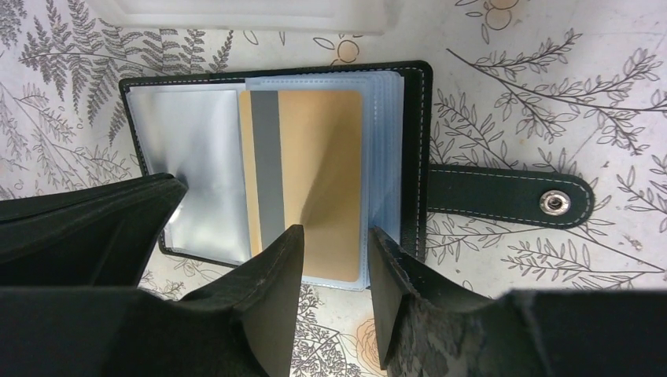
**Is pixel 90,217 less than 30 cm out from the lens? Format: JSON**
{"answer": true}

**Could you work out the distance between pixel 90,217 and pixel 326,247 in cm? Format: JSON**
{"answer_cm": 9.9}

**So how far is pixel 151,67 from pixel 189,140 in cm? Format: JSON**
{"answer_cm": 4.6}

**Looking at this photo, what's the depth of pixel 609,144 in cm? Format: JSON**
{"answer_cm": 12.2}

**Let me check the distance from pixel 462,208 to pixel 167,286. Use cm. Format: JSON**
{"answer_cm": 18.9}

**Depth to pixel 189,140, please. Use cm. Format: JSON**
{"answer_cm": 17.4}

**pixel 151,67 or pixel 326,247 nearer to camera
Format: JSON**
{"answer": "pixel 326,247"}

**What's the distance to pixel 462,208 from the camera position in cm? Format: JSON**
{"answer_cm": 14.3}

